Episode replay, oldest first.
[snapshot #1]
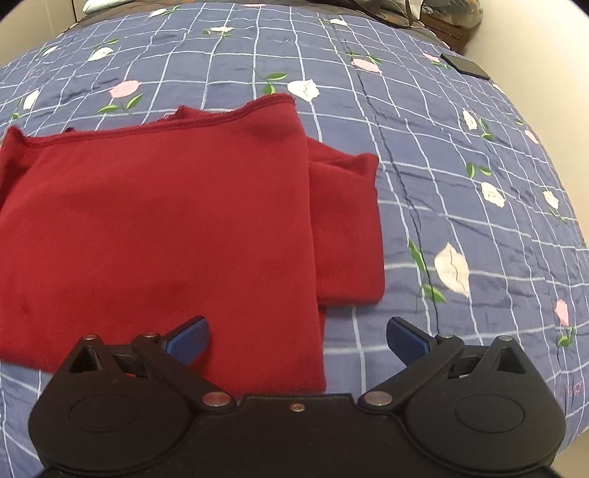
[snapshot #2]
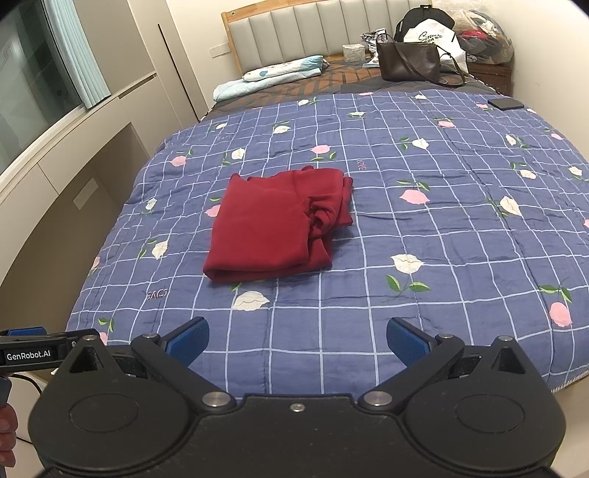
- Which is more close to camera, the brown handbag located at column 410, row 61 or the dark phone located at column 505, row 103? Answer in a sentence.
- Of the brown handbag located at column 410, row 61 and the dark phone located at column 505, row 103, the shallower in depth is the dark phone.
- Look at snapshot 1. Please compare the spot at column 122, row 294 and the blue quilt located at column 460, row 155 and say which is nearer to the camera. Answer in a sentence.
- Between the blue quilt located at column 460, row 155 and the spot at column 122, row 294, the nearer to the camera turns out to be the spot at column 122, row 294.
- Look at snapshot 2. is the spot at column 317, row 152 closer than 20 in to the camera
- nope
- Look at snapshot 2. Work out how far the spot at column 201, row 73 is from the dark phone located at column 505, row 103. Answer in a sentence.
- Between the spot at column 201, row 73 and the dark phone located at column 505, row 103, the distance is 89 in.
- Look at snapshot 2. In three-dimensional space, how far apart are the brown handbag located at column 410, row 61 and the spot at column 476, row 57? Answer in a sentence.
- The segment joining the brown handbag located at column 410, row 61 and the spot at column 476, row 57 has a length of 40 in.
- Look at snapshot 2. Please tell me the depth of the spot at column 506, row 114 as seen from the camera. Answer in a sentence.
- The z-distance from the camera to the spot at column 506, row 114 is 26 in.
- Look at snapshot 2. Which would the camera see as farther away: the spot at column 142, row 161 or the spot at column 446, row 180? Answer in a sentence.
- From the camera's viewpoint, the farther of the spot at column 142, row 161 and the spot at column 446, row 180 is the spot at column 142, row 161.
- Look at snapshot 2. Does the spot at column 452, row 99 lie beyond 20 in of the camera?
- yep
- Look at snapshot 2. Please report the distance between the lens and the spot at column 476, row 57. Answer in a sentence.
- The spot at column 476, row 57 is at a depth of 51 in.
